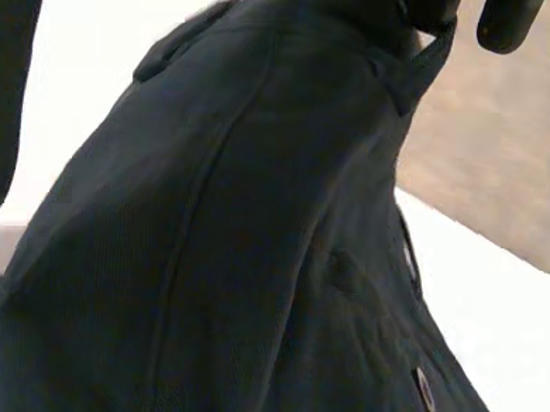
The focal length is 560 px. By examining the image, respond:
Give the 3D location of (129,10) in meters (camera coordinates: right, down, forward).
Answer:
(-0.216, -0.290, 0.806)

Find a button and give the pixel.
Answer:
(426, 390)

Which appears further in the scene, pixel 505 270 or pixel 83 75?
pixel 83 75

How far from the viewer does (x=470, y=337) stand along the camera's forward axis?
43.8 cm

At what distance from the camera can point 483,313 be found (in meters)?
0.483

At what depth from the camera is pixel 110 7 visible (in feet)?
2.568

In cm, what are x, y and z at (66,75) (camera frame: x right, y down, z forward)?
(-29.6, -18.6, 77.8)

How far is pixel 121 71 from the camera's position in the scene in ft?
2.761

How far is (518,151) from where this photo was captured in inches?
24.95

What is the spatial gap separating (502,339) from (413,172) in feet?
1.021

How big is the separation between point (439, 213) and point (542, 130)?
155 mm

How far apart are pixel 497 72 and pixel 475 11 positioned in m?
0.078

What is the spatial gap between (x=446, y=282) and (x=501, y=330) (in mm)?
69

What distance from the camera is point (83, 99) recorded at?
2.688 feet

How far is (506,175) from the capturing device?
645 millimetres

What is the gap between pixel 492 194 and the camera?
0.658m

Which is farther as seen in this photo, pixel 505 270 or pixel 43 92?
pixel 43 92
